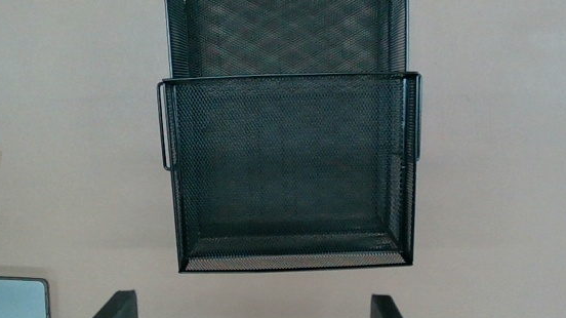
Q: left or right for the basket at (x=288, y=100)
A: right
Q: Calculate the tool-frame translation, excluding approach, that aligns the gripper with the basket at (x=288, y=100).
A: right by 0.021 metres; up by 0.093 metres
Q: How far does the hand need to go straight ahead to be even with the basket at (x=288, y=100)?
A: about 0.380 metres
